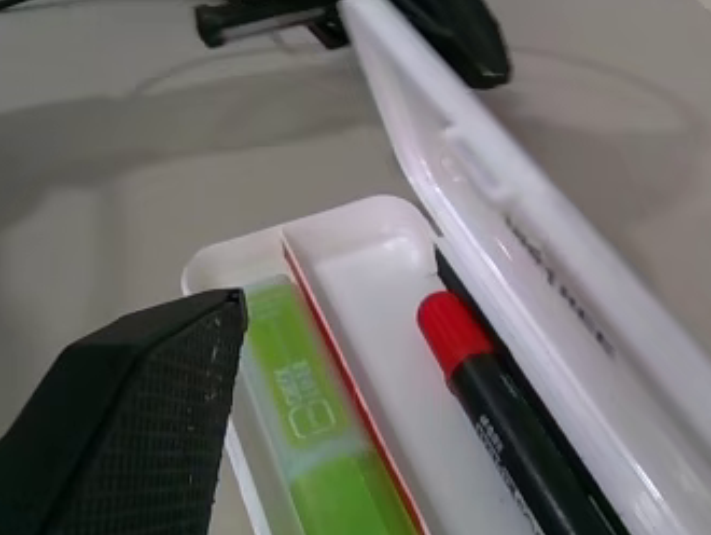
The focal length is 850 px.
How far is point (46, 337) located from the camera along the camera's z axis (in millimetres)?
308

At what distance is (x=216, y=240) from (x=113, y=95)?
0.12 meters

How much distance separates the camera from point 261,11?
0.28 meters

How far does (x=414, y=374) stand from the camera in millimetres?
276

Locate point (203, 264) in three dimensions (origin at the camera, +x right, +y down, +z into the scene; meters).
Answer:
(-0.053, -0.001, 0.310)

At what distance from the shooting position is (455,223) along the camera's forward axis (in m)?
0.29

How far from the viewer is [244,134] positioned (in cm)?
38.5

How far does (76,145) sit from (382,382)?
0.19m

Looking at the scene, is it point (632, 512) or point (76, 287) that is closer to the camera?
point (632, 512)

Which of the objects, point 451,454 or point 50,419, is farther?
point 451,454

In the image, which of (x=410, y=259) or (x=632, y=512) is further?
(x=410, y=259)

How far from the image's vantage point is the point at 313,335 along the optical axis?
0.28 m

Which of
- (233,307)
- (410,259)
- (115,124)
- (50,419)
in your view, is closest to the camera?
(50,419)

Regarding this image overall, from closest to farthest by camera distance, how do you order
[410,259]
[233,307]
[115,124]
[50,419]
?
[50,419] → [233,307] → [410,259] → [115,124]

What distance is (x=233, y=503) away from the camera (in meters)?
0.26

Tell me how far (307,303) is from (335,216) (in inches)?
1.45

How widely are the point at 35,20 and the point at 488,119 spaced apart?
0.34 meters

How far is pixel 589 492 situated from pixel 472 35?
138 millimetres

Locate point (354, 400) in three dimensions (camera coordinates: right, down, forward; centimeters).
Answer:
(0.0, 4.1, 26.4)

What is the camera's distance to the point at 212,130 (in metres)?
0.39

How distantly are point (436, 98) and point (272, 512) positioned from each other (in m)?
0.13

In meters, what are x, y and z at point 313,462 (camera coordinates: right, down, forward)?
(-0.011, 0.055, 0.244)

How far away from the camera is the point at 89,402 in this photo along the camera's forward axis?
7.3cm
